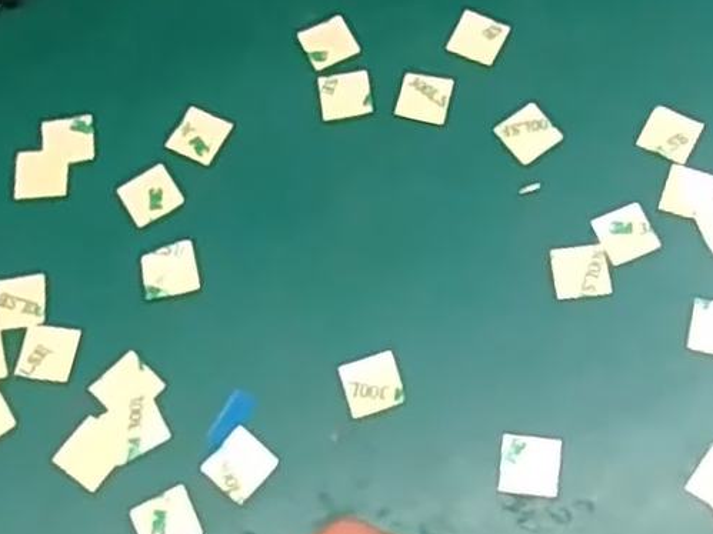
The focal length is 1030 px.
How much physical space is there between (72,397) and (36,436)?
1.4 centimetres

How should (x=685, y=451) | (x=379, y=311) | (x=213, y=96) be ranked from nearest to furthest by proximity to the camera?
1. (x=685, y=451)
2. (x=379, y=311)
3. (x=213, y=96)

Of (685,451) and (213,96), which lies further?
(213,96)

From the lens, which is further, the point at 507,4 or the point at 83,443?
the point at 507,4

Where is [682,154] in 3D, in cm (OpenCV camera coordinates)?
(9.7, -3.3, 29.8)

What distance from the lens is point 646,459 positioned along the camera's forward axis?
267 millimetres

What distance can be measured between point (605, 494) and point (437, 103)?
12.7 cm

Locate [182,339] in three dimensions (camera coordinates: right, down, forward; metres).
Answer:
(-0.049, 0.020, 0.298)

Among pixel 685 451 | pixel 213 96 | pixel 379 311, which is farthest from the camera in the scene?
pixel 213 96

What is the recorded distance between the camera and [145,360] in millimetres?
296

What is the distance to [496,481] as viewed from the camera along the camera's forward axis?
0.270 metres

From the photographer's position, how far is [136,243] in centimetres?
30.8

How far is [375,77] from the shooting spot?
321 millimetres

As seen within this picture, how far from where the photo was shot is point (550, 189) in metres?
0.299

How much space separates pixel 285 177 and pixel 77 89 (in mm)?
74

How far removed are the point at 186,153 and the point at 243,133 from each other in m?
0.018

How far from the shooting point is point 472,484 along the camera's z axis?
0.890 ft

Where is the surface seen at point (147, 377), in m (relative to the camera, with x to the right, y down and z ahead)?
(-0.058, 0.031, 0.294)

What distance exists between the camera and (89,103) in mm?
329

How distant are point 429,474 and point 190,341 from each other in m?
0.078

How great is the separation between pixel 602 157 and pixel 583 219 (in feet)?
0.068

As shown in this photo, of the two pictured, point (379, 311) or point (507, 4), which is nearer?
point (379, 311)

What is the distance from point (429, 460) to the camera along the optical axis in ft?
0.905
